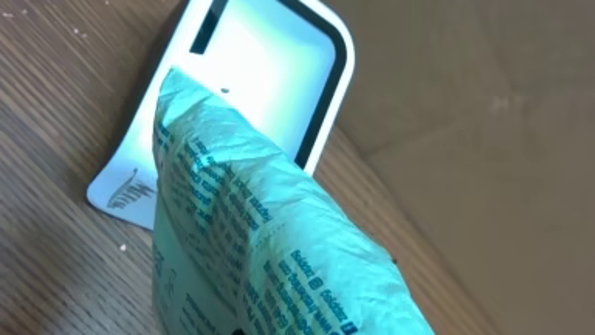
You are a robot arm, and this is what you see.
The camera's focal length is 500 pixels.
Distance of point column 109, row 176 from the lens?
21.7 cm
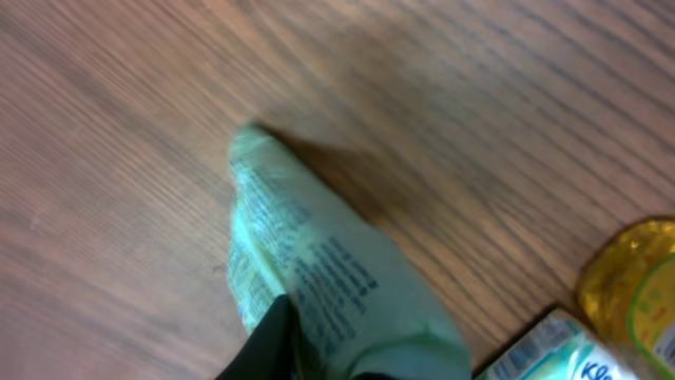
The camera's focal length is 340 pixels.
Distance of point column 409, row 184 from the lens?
15.6 cm
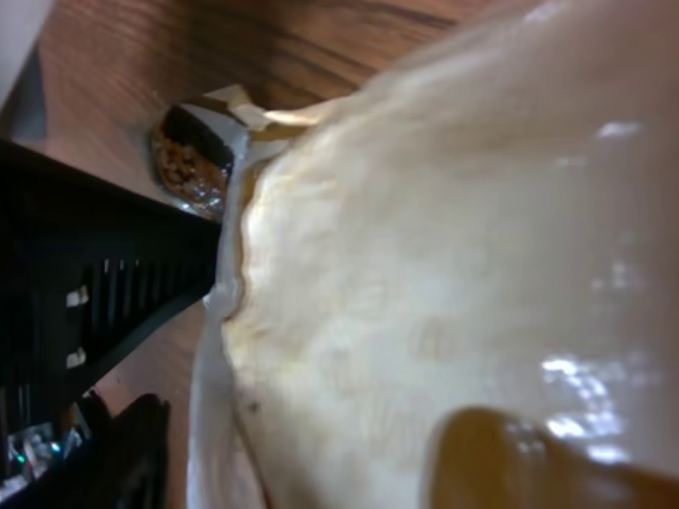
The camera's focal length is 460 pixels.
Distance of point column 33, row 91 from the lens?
30.8 cm
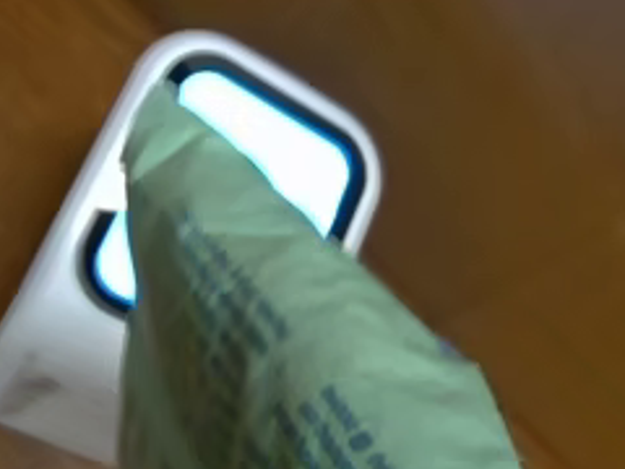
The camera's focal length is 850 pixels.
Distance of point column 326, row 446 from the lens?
7.6 cm
